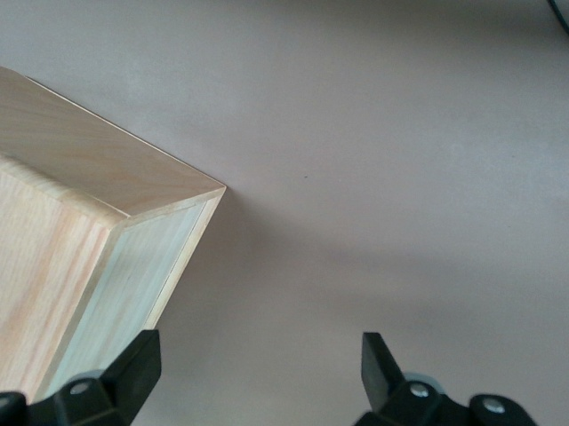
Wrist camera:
Input: Compute the depth of the surface at x=381, y=69 in camera coordinates. I need it in meters. A rough figure will do.
Output: Roughly 0.47 m from the viewpoint.
Input: Compute the depth of the surface at x=182, y=218 in camera coordinates. I need it in meters. A rough figure will do.
Output: That's 0.41 m.
Input: Work out how much farther the surface at x=468, y=340 lies from the camera than the surface at x=372, y=25 does. I need it in meters. A rough figure will do.
Output: 0.07 m more distance.
Input: In this picture, how far from the camera is the surface at x=313, y=138 in meters? A rough figure will do.
Output: About 0.50 m from the camera.
Input: Guess how far the surface at x=259, y=212 is from the lens. I need it in meters. A rough figure will do.
Output: Roughly 0.52 m.
Input: Give the depth of the surface at x=308, y=264 relative to the camera. I need it in meters. A rough figure will do.
Output: 0.53 m.
Input: I'd like to know the distance between the surface at x=259, y=212 and the surface at x=468, y=340. I need it in meters. A rough figure will do.
Output: Looks like 0.37 m.
Input: From the surface at x=372, y=25, how far is the surface at x=381, y=69 in meters? A rough figure will do.
Output: Straight line: 0.06 m.
